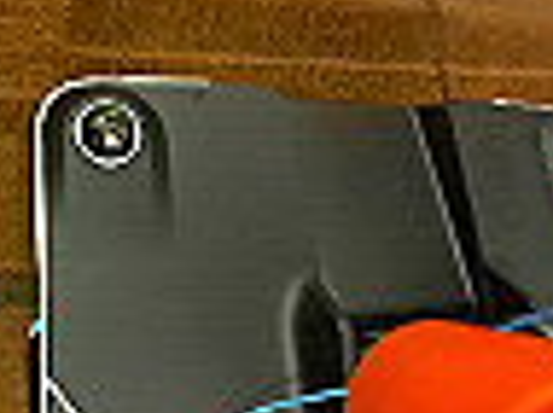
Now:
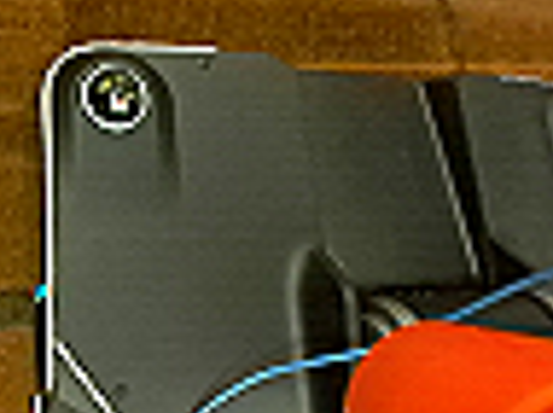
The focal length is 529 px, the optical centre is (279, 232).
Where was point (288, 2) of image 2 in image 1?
[286, 1]
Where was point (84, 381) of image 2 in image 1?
moved
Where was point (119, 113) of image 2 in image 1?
moved
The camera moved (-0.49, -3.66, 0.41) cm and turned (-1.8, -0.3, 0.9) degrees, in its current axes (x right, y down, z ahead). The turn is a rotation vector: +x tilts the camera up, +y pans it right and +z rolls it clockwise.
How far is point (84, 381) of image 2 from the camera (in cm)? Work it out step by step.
In image 1: it moved, so can't triangulate
Depth ~ 37.2 cm
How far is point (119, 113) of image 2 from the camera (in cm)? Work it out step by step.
In image 1: it moved, so can't triangulate
Depth ~ 42.7 cm
